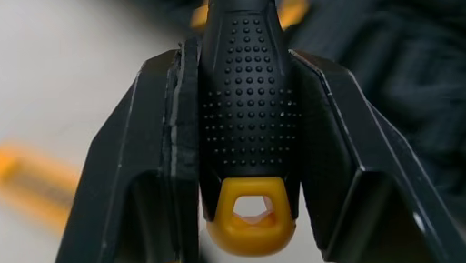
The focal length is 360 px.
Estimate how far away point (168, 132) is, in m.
0.060
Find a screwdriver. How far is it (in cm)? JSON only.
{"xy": [250, 115], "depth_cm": 7.2}
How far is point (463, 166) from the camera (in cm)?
17.0
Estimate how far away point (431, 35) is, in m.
0.191
